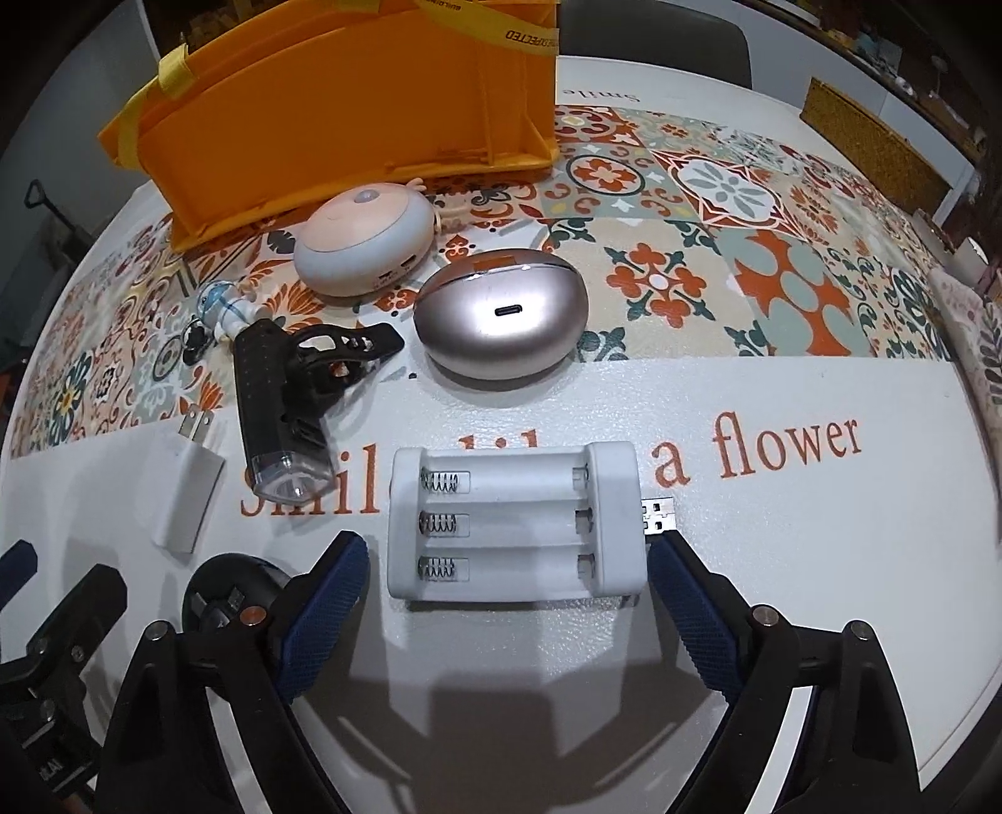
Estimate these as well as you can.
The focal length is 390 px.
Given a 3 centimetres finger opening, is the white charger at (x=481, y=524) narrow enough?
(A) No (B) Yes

A

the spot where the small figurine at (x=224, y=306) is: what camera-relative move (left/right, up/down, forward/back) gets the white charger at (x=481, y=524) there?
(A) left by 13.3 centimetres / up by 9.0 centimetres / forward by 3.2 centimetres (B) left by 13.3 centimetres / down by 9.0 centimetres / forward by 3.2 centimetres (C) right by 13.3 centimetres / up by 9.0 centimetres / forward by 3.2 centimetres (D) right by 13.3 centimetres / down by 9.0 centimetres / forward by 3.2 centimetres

A

